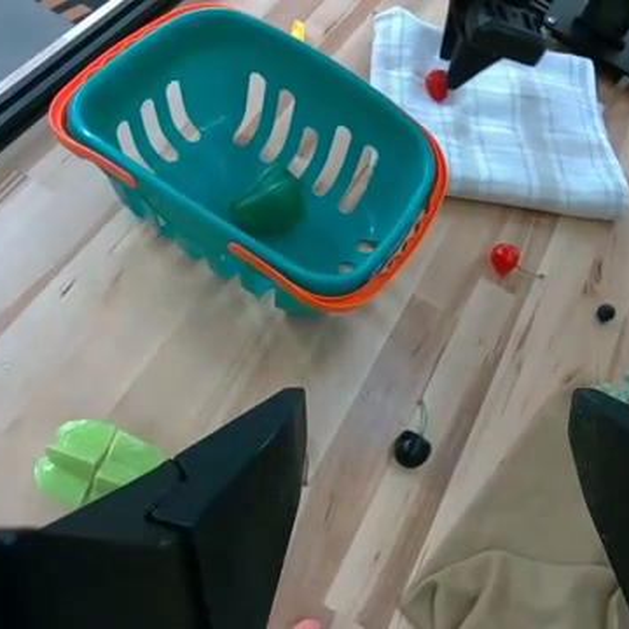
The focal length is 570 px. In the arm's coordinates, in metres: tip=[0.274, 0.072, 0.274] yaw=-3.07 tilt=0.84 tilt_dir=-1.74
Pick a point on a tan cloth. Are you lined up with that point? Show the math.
Tan cloth: pixel (518, 573)
Going straight down, the gripper lands at: (299, 546)
Offset right in the picture ≈ 0.146 m
Offset up in the picture ≈ -0.016 m
Picture right, in the arm's axes = (cos(yaw), sin(yaw)) = (cos(-3.07), sin(-3.07)) = (-0.997, -0.072)
Picture up, in the arm's axes = (-sin(yaw), cos(yaw)) = (0.072, -0.997)
Move = offset right · picture right + offset up · picture up = 0.146 · (-0.997, -0.072) + (-0.016) · (0.072, -0.997) = (-0.147, 0.005) m
Goal = tip + move = (0.274, 0.072) + (-0.147, 0.005) = (0.127, 0.077) m
Length of the move = √((-0.147)² + 0.005²) = 0.147 m
Lined up (within 0.02 m)? 0.147 ≥ 0.02, so no
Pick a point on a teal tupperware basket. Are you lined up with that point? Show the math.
Teal tupperware basket: pixel (156, 107)
Going straight down, the gripper lands at: (299, 546)
Offset right in the picture ≈ -0.131 m
Offset up in the picture ≈ 0.289 m
Picture right, in the arm's axes = (cos(yaw), sin(yaw)) = (cos(-3.07), sin(-3.07)) = (-0.997, -0.072)
Picture up, in the arm's axes = (-sin(yaw), cos(yaw)) = (0.072, -0.997)
Move = offset right · picture right + offset up · picture up = -0.131 · (-0.997, -0.072) + 0.289 · (0.072, -0.997) = (0.151, -0.279) m
Goal = tip + move = (0.274, 0.072) + (0.151, -0.279) = (0.425, -0.207) m
Length of the move = √(0.151² + (-0.279)²) = 0.317 m
Lined up (within 0.02 m)? 0.317 ≥ 0.02, so no
